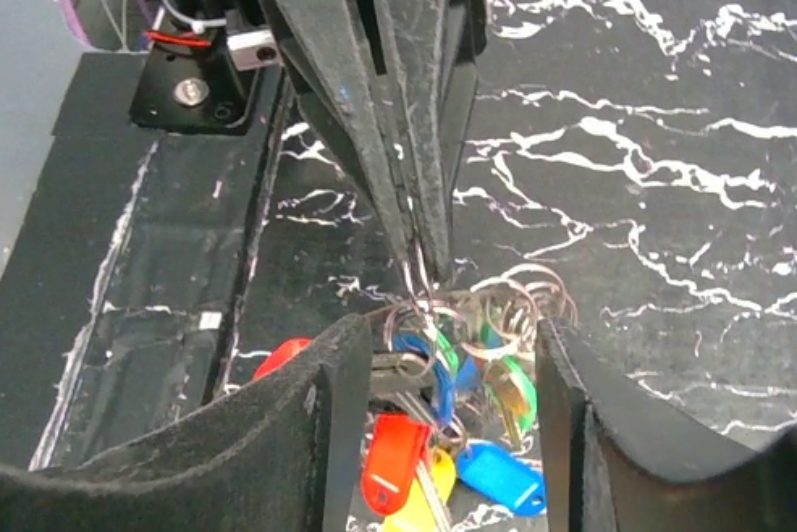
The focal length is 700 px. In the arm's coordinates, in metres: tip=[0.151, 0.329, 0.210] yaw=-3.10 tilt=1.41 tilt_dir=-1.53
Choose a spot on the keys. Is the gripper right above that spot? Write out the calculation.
Keys: at (395, 453)
Spot straight below the gripper: (450, 498)
Error right in the image ~ -0.021 m
Error up in the image ~ 0.008 m
Image right, in the arm's axes = (cos(yaw), sin(yaw)) = (cos(-3.10), sin(-3.10)) = (-0.999, -0.042)
Image up, in the arm's axes = (-sin(yaw), cos(yaw)) = (0.042, -0.999)
Move = error right * image right + error up * image up = -0.021 * (-0.999, -0.042) + 0.008 * (0.042, -0.999) = (0.021, -0.007) m
New position = tip + move = (0.151, 0.329) + (0.021, -0.007) = (0.172, 0.322) m
Distance to move = sqrt(0.021**2 + (-0.007)**2) = 0.022 m
Lined up (within 0.02 m)? 0.022 >= 0.02, so no
